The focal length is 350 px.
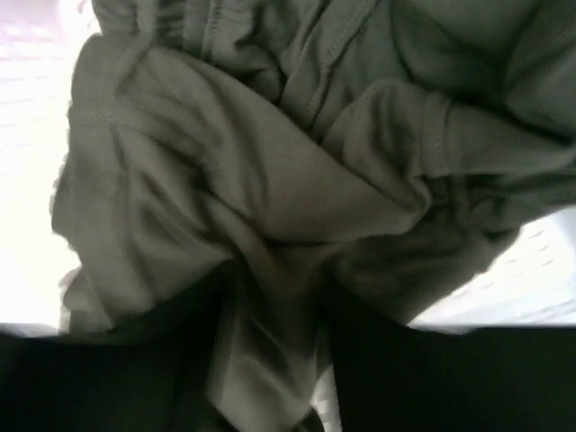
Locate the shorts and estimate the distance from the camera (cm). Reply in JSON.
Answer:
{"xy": [271, 207], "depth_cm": 13.3}

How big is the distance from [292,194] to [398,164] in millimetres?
40

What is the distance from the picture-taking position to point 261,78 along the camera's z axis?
142 millimetres

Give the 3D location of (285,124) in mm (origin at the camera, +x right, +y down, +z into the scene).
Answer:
(-1, -36, 133)

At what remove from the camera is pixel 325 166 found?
0.130m

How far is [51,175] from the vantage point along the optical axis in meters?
0.230

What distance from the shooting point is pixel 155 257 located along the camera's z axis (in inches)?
5.31

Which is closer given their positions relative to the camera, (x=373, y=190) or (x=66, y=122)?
(x=373, y=190)

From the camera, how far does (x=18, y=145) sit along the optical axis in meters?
0.227

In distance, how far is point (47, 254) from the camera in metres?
0.254

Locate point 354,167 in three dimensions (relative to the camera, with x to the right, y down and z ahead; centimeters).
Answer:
(2.4, -2.0, 12.9)

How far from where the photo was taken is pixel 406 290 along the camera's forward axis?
0.138 m

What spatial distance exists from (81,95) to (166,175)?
5.3cm

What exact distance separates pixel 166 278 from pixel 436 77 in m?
0.123

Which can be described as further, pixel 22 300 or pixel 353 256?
pixel 22 300

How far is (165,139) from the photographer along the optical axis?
0.440 ft

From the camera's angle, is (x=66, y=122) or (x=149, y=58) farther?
(x=66, y=122)

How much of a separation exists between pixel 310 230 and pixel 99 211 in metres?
0.084
